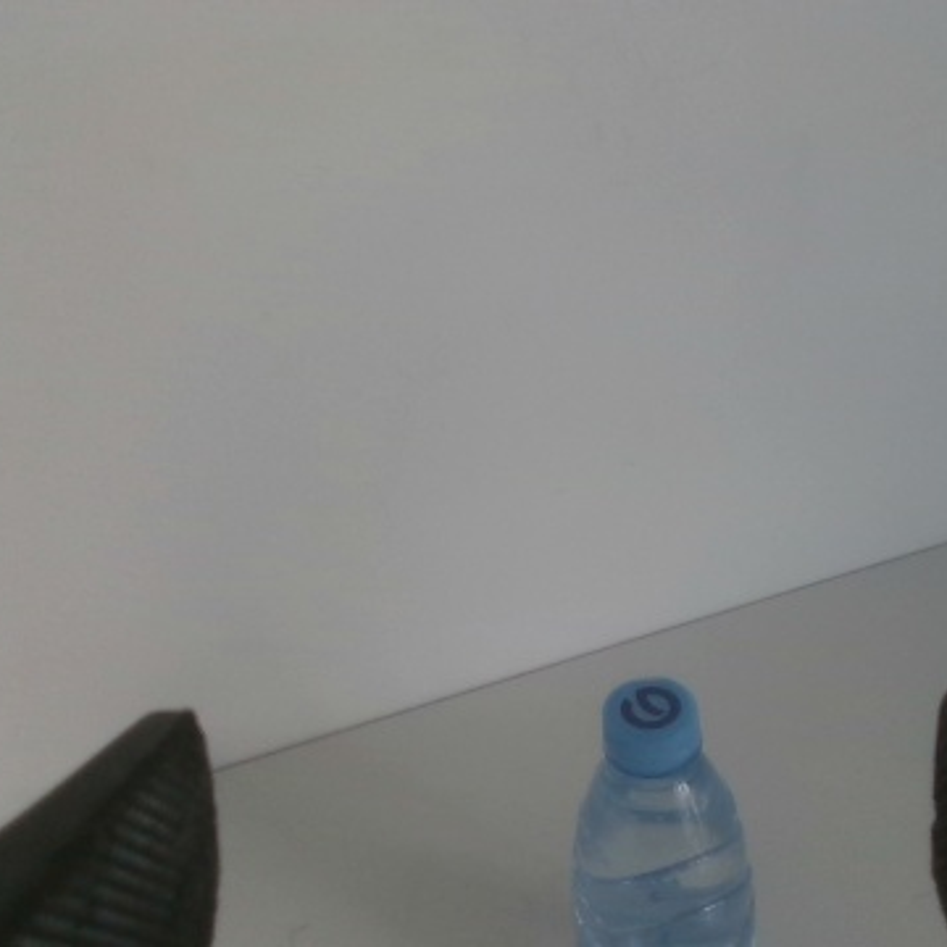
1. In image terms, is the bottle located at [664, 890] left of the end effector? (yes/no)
no
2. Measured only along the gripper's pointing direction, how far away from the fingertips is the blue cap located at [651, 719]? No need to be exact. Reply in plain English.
Counting only the direction the gripper points, the blue cap located at [651, 719] is ahead of the jaw tips by 9 in.
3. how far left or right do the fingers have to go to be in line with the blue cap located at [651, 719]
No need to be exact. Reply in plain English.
Measured left/right from the fingertips, the blue cap located at [651, 719] sits 1 in right.
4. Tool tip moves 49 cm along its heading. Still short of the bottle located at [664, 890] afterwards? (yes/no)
no
